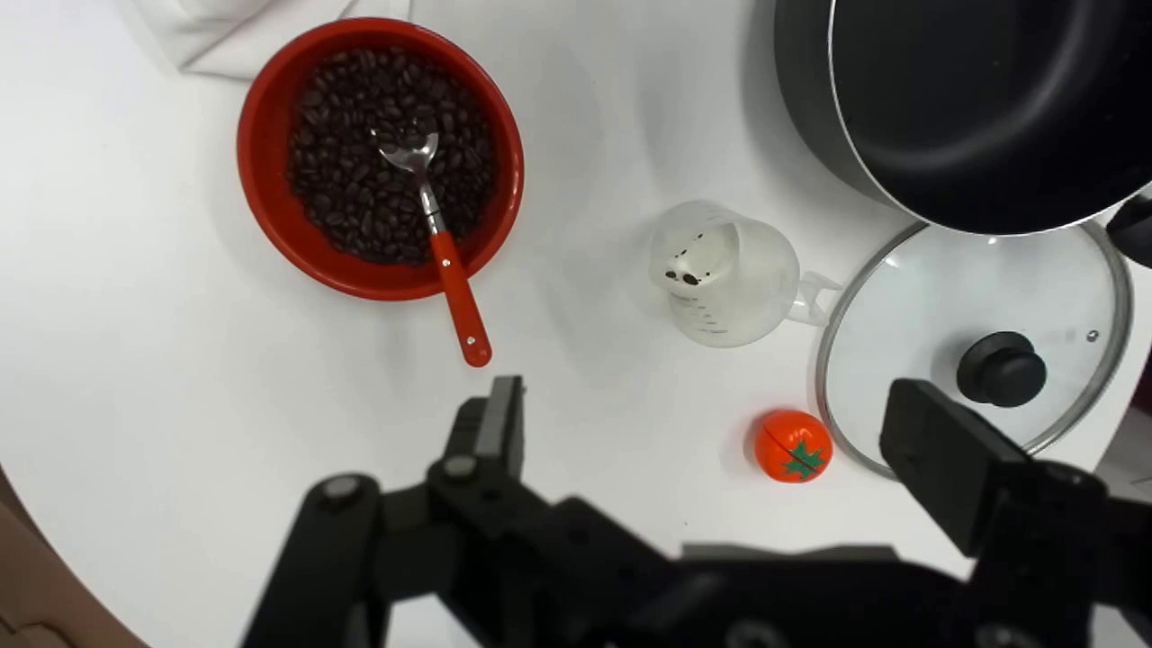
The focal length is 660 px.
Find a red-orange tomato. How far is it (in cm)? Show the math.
Position in the image: (794, 442)
Opposite edges: (755, 446), (832, 446)
Size in pixels = 832 − 755 = 77 px
Actual size ≈ 5.8 cm
Distance = focal length × actual size ÷ size in pixels = 660 × 5.8 ÷ 77 = 49.7 cm
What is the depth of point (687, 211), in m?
0.467
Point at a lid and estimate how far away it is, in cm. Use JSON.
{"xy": [990, 316], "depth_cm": 53.2}
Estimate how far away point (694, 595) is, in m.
0.080
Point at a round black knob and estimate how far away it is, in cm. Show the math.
Position in the image: (1002, 372)
Opposite edges: (978, 342), (1021, 404)
Size in pixels = √((1021 − 978)² + (404 − 342)²) = 75 px
Actual size ≈ 5.5 cm
Distance = focal length × actual size ÷ size in pixels = 660 × 5.5 ÷ 75 = 48.4 cm
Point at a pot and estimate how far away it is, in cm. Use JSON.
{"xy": [969, 102], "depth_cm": 46.1}
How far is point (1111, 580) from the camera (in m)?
0.114
